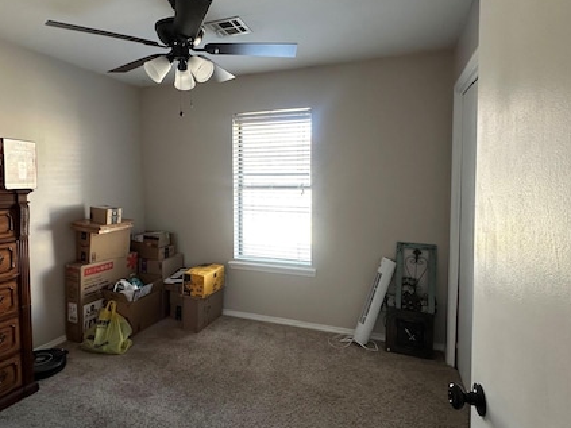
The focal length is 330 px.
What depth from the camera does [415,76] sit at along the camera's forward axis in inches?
117

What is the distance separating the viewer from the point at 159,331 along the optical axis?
10.5ft

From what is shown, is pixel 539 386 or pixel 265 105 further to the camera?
pixel 265 105

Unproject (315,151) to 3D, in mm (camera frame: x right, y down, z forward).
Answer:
(268, -613, 3268)

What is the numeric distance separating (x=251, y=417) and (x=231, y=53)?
2.22m

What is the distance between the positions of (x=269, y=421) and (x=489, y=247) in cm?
178

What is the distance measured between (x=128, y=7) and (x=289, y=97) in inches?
65.4

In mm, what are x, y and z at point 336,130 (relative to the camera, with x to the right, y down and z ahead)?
(465, -802, 3193)

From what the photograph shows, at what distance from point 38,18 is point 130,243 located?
2.18 metres

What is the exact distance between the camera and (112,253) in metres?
3.13

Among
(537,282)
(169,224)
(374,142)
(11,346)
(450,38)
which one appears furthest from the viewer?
(169,224)

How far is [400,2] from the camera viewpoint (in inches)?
81.7

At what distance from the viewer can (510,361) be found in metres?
0.77

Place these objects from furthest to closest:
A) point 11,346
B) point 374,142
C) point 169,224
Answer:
point 169,224 > point 374,142 > point 11,346

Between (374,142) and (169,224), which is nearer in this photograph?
(374,142)

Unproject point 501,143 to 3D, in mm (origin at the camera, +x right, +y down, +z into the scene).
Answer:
(478, -161, 796)

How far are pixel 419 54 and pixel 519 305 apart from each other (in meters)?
2.79

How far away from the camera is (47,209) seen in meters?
2.74

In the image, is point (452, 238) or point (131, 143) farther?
point (131, 143)

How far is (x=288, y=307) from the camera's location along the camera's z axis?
350 cm

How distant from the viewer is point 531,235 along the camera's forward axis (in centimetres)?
65

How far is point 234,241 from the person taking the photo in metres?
3.62

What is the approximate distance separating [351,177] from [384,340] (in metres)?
1.52
